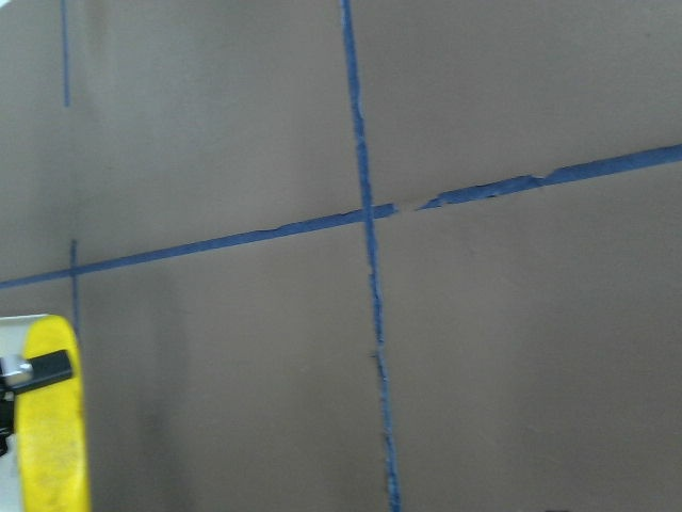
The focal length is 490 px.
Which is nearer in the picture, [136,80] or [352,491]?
[352,491]

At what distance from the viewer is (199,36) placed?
0.496 m

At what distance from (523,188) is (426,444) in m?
0.197

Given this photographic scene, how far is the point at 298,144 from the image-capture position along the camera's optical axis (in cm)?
43.0

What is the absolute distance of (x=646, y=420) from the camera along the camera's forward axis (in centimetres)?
29.6

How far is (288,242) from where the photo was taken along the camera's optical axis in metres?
0.433

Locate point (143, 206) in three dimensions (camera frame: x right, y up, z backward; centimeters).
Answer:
(-21.5, 5.2, -53.3)

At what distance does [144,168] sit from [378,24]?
0.966ft

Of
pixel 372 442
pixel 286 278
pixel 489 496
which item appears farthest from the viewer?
pixel 286 278

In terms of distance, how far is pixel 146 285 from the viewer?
52.6cm

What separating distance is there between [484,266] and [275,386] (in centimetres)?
21.3

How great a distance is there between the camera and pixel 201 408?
18.93 inches

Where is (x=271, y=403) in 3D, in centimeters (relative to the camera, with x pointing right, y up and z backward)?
(-6.3, -13.3, -43.9)

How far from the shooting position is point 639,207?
30.0cm

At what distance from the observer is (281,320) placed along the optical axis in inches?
17.11

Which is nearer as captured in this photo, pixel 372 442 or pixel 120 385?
pixel 372 442

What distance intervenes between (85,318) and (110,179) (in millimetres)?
165

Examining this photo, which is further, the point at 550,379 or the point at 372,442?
the point at 372,442

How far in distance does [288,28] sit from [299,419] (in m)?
0.344

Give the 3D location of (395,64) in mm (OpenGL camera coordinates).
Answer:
(42, 148, -385)

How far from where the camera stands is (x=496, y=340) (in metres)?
0.342

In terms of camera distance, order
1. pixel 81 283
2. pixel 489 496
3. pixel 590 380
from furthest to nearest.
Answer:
pixel 81 283 → pixel 489 496 → pixel 590 380

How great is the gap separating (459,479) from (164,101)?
45.3cm
